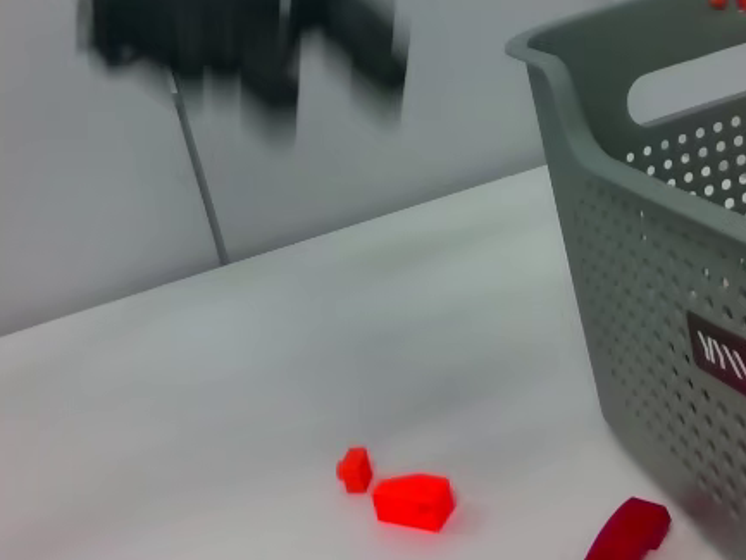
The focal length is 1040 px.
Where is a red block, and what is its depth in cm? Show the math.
Pixel: (417, 500)
Endpoints: (375, 491), (454, 508)
Span in pixels = √((454 − 375)² + (508 − 491)²) = 81 px
Real span ≈ 3.7 cm
Depth = focal length × real span / span in pixels = 1040 × 3.7 / 81 = 47.5 cm
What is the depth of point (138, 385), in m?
0.69
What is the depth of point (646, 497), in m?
0.46
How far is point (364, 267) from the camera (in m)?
0.78
